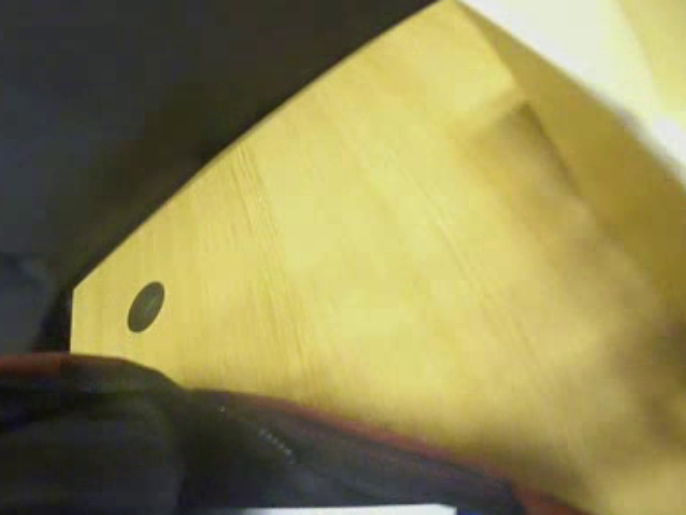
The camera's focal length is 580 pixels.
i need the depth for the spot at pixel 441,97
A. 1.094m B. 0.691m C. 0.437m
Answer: C
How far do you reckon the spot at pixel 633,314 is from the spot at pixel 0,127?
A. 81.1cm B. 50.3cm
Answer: B
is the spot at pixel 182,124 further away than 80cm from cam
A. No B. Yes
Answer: A
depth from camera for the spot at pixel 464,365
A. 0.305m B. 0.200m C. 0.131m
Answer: A
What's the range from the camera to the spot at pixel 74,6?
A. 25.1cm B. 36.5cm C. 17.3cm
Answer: B
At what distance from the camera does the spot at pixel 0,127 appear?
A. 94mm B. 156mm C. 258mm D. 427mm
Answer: D
